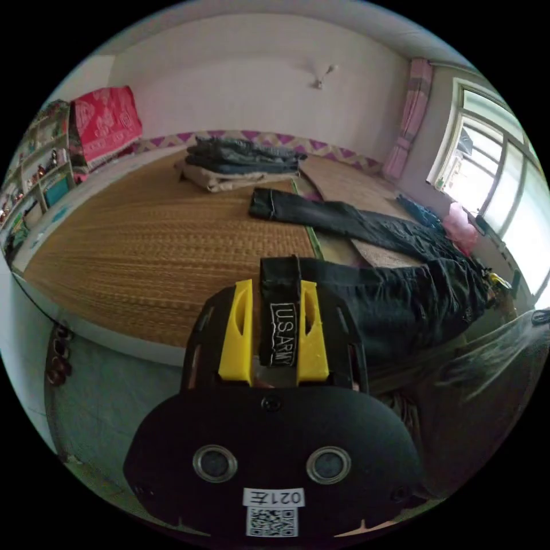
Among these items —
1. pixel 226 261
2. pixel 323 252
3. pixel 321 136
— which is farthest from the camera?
pixel 321 136

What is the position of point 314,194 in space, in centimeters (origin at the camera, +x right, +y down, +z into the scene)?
(12.8, -29.4, 51.6)

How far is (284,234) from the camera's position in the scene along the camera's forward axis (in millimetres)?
289

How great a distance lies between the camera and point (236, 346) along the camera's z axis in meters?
0.072

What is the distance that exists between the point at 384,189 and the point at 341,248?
1151 millimetres

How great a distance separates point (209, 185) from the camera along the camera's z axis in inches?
13.62

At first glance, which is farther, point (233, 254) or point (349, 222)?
point (349, 222)

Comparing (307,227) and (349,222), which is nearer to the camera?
(307,227)

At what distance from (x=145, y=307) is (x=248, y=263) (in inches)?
5.87

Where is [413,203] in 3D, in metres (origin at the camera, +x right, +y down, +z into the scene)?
(0.771, -0.425, 0.668)

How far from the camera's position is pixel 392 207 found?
0.671 m

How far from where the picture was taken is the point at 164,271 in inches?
7.66

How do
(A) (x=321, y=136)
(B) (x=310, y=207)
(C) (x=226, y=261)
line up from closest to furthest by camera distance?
(C) (x=226, y=261) < (B) (x=310, y=207) < (A) (x=321, y=136)

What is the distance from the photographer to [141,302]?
0.159m

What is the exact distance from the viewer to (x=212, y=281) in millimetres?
197

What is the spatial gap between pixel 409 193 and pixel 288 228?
6.473 feet

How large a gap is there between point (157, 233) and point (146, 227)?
0.149 ft

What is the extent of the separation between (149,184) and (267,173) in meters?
0.436

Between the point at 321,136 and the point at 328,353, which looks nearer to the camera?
the point at 328,353

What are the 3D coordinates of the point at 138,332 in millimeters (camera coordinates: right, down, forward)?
(-159, 62, 139)

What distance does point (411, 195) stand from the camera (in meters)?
1.291

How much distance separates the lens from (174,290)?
17.9cm

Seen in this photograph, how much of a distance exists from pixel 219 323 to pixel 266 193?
0.378 m
